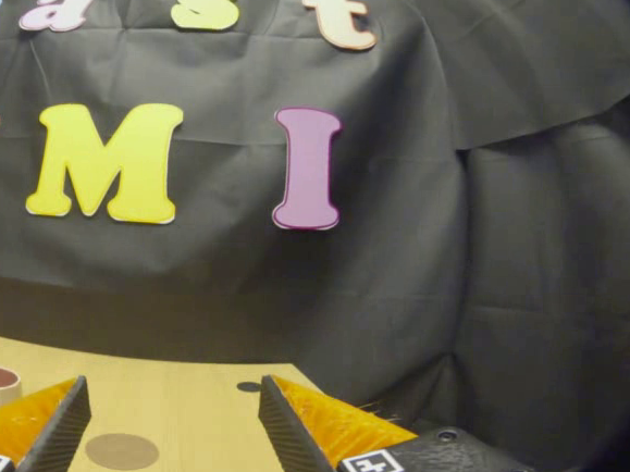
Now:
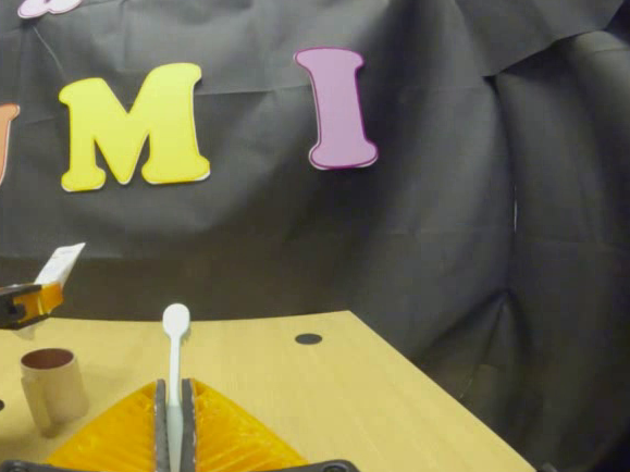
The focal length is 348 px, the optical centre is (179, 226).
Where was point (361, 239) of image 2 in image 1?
[311, 297]
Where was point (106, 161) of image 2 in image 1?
[73, 190]
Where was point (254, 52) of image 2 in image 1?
[237, 103]
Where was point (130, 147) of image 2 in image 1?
[100, 179]
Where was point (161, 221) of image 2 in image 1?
[118, 257]
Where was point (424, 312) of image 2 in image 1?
[366, 370]
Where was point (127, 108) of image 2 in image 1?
[105, 140]
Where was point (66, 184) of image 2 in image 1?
[31, 206]
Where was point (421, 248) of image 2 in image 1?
[369, 309]
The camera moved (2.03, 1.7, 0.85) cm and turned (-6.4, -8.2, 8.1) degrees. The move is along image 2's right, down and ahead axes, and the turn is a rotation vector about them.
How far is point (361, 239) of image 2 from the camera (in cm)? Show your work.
Same point in image 1: (311, 297)
Lens distortion: too large to triangulate
Depth by eye: about 67.7 cm
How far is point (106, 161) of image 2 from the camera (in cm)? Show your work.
Same point in image 1: (73, 190)
Lens distortion: too large to triangulate
Depth by eye: about 79.7 cm
